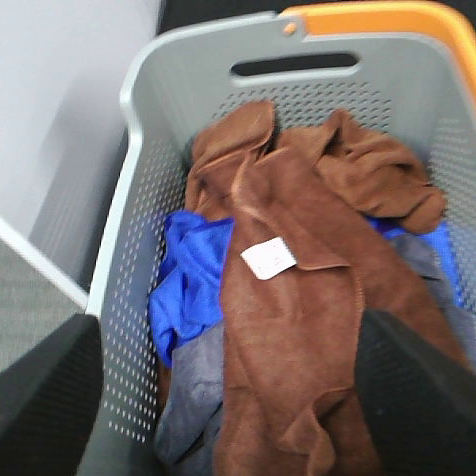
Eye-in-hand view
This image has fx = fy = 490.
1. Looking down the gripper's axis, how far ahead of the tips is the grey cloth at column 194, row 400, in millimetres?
193 mm
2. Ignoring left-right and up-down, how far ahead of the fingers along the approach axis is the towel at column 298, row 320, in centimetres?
20.5 cm
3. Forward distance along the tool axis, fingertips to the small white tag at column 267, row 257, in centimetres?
23.4 cm
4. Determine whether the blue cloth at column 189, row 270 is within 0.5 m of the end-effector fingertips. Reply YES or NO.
YES
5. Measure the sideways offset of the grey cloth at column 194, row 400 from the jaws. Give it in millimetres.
21 mm left
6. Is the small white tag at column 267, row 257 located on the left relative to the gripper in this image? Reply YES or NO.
NO
